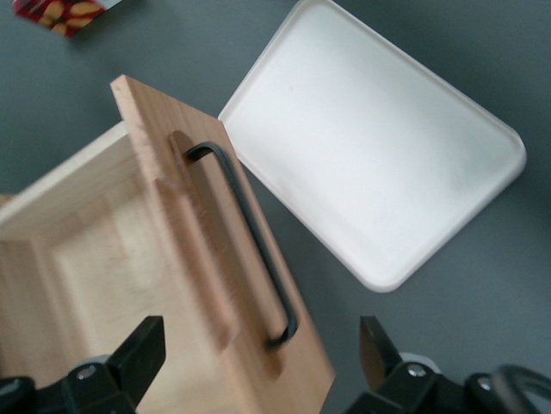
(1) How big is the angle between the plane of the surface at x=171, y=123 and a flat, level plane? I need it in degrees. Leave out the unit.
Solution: 88
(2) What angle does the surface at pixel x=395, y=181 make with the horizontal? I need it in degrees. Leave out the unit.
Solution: 0
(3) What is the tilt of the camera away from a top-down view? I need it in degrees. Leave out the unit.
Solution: 22
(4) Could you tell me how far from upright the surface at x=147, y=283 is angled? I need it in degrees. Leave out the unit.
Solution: 87
